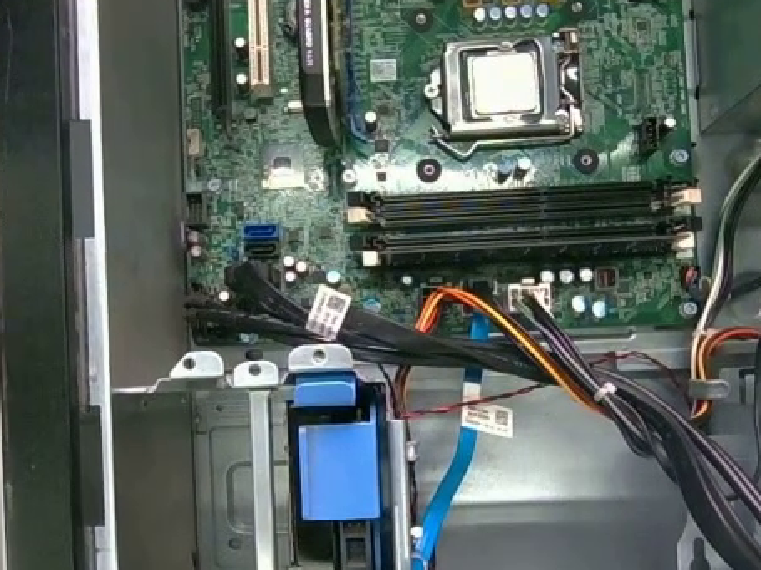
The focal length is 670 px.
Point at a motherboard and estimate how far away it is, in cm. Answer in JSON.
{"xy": [412, 126], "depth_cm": 32.5}
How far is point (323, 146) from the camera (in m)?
0.303
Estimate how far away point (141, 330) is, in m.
0.256
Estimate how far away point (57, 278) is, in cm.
17.0
